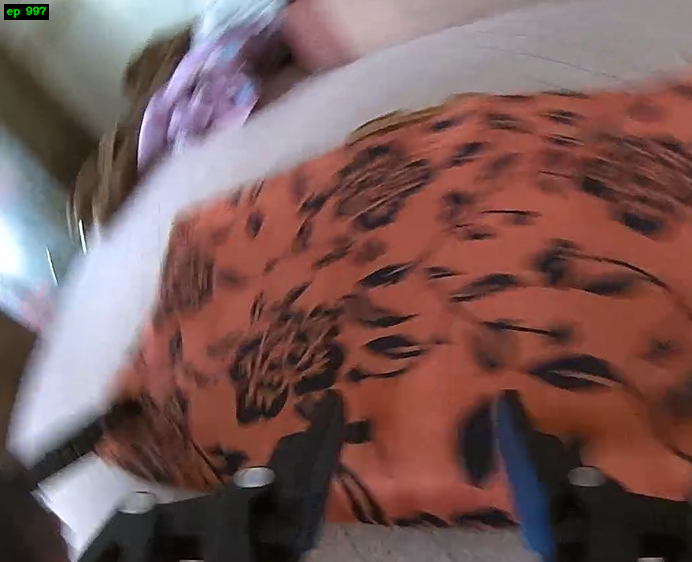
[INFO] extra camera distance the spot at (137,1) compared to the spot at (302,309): 0.582 m
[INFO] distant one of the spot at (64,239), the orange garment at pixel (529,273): the spot at (64,239)
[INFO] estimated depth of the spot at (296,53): 0.599 m
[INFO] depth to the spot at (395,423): 0.137 m
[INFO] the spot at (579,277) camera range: 0.137 m
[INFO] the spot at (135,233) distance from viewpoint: 0.550 m
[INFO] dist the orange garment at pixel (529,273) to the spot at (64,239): 1.255 m
